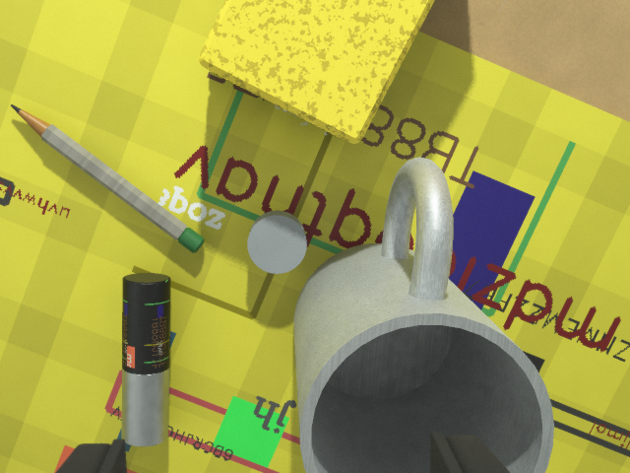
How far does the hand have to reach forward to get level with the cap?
6.6 inches
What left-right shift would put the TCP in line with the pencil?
left 2.4 inches
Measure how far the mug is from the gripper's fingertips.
7.5 inches
